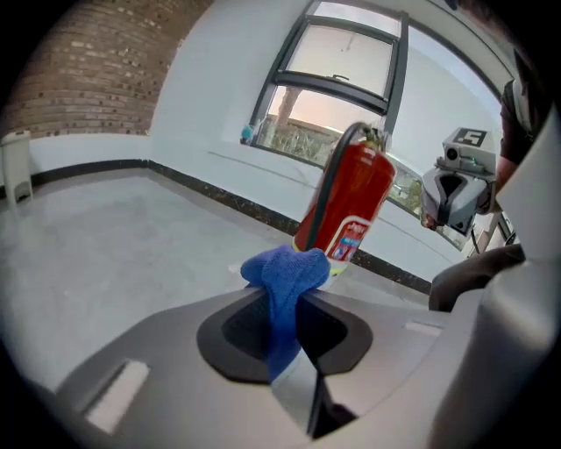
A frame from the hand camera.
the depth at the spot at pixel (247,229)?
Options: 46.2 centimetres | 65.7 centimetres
65.7 centimetres
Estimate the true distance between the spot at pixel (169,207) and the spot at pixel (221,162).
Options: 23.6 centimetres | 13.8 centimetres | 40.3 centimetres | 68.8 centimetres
40.3 centimetres
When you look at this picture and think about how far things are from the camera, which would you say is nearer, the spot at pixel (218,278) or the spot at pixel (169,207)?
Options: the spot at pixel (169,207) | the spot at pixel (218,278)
the spot at pixel (218,278)
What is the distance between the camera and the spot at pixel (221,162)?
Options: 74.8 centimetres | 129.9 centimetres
74.8 centimetres
